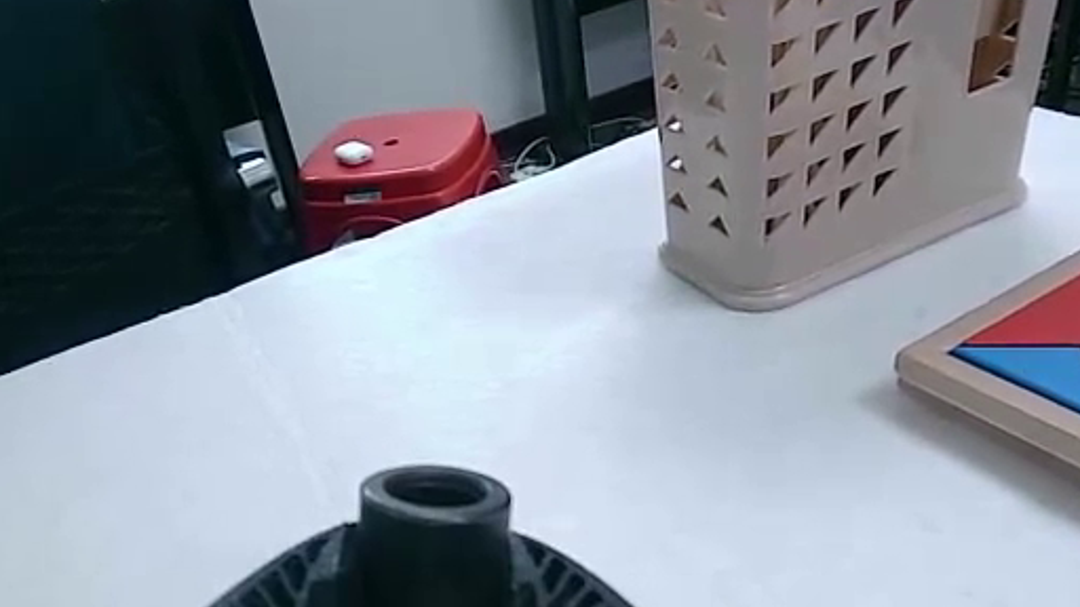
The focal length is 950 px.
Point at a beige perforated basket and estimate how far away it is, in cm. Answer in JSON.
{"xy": [830, 72], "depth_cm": 28.5}
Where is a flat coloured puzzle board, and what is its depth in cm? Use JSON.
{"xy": [1040, 353], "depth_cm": 26.1}
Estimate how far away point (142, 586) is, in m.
0.289
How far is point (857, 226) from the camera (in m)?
0.323
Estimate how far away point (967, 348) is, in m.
0.270
